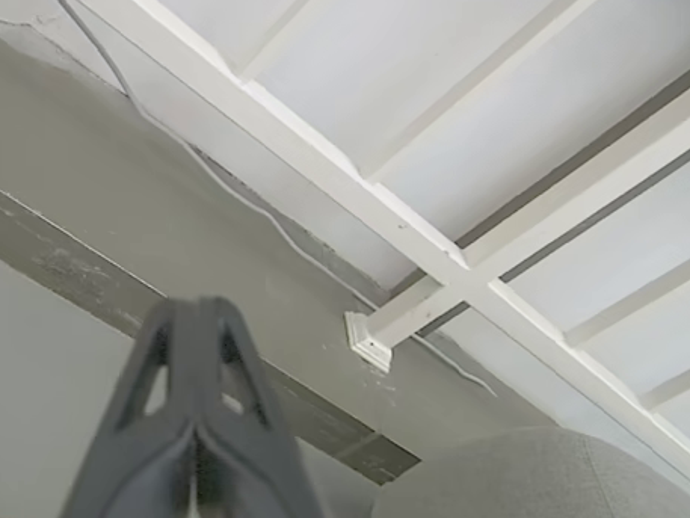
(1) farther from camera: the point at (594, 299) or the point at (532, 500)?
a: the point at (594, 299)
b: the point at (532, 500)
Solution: a
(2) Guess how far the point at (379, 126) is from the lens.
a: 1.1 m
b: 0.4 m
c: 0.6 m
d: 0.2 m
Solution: a
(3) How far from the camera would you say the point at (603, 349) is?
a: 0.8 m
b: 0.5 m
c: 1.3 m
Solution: c
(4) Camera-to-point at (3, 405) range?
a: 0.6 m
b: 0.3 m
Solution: a
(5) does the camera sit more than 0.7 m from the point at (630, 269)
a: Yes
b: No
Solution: a
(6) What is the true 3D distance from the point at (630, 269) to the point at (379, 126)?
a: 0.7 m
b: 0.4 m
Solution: b
